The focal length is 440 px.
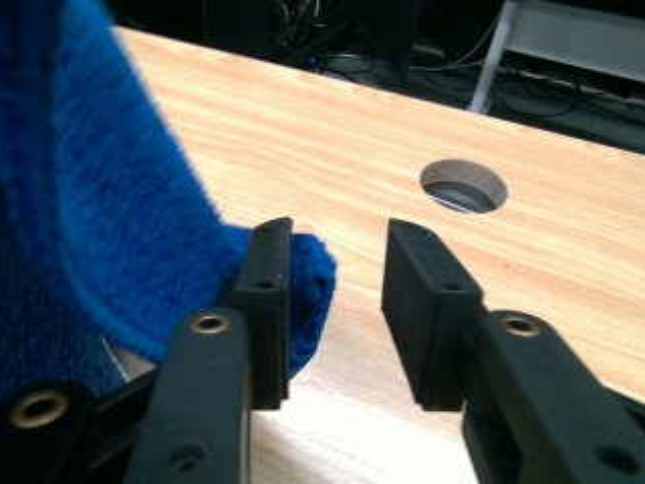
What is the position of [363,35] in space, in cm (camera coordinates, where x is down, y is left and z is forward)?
(-81.7, -16.2, 173.4)

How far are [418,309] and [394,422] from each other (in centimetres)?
9.6

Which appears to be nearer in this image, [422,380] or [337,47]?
[422,380]

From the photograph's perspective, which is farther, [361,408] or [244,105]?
[244,105]

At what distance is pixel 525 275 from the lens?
214mm

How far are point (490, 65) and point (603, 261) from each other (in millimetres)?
1327

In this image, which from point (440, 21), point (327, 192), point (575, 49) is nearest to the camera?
point (327, 192)

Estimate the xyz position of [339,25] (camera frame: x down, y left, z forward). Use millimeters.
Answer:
(-876, -68, 1767)

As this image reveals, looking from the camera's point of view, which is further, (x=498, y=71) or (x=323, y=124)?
(x=498, y=71)

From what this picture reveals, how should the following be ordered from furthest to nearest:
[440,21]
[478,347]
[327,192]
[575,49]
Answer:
[440,21]
[575,49]
[327,192]
[478,347]

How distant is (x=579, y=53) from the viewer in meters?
1.27

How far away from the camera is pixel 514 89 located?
1.68 metres

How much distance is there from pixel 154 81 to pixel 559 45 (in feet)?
4.34

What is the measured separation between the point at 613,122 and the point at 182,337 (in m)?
1.85

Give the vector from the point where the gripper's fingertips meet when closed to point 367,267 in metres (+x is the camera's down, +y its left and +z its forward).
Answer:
(0.006, -0.018, 0.101)

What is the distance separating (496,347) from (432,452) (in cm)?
10.8

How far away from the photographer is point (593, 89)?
165.4cm

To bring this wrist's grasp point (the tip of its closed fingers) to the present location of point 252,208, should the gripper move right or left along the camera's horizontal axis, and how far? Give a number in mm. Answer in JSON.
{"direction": "left", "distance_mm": 42}

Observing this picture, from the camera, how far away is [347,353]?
0.592 feet

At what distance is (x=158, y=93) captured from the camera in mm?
322

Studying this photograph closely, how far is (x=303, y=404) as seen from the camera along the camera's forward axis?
6.49 inches

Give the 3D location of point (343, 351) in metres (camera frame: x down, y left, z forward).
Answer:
(0.045, -0.009, 0.181)

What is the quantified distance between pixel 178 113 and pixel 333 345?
0.687 feet

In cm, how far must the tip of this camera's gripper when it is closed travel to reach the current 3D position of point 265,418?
8.0

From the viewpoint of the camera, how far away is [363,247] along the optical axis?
0.732 ft

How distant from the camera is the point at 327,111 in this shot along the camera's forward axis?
1.023ft

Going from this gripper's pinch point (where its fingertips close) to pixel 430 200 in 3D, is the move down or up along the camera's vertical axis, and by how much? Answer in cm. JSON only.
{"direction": "up", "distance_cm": 3.0}
